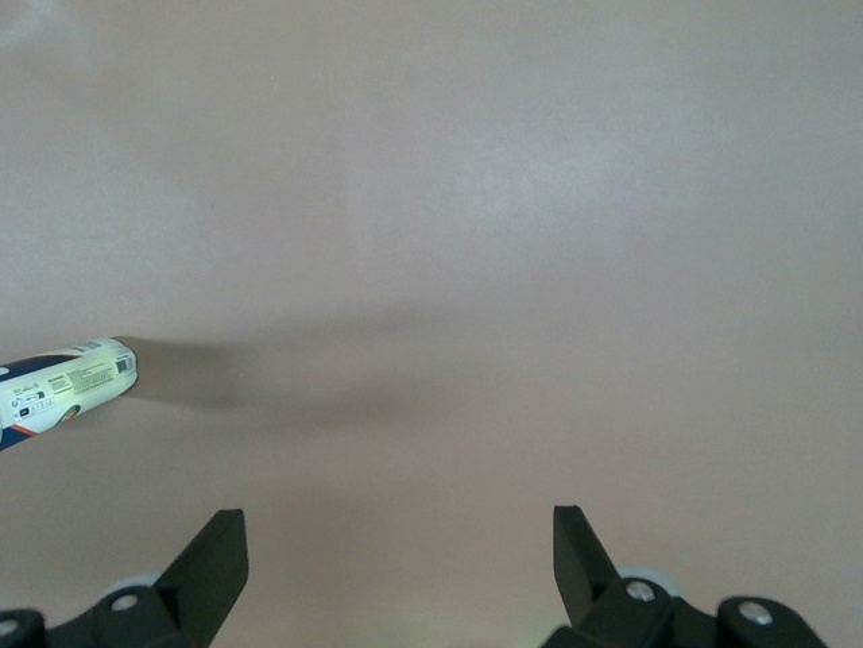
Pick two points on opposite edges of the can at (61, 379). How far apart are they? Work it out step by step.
Real span: about 7.1 cm
Opposite edges: (54, 351), (72, 418)
Span in the image = sqrt((72 - 54)^2 + (418 - 351)^2) = 69 px
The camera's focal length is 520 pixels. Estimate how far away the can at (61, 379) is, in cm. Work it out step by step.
Depth = focal length * real span / span in the image = 520 * 7.1 / 69 = 53.5 cm
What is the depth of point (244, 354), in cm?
63.2
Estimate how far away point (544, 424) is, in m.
0.63
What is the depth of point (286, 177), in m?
0.59
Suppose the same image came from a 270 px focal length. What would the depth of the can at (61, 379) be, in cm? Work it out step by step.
Depth = focal length * real span / span in the image = 270 * 7.1 / 69 = 27.8 cm
